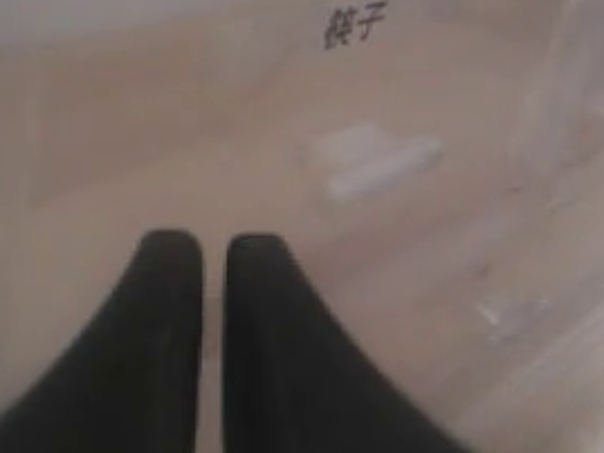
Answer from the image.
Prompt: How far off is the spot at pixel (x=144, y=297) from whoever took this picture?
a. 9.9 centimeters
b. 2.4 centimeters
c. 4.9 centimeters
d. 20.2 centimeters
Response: a

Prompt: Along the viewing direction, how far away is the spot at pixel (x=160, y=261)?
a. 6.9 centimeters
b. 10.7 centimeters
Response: b

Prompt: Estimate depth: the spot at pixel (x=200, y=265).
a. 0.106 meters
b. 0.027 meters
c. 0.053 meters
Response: a

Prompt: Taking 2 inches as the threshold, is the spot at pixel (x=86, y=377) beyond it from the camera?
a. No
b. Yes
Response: b

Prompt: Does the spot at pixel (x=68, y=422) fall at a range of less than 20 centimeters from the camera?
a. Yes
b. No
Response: a

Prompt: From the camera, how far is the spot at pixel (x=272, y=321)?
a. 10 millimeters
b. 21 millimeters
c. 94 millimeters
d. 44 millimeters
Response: c

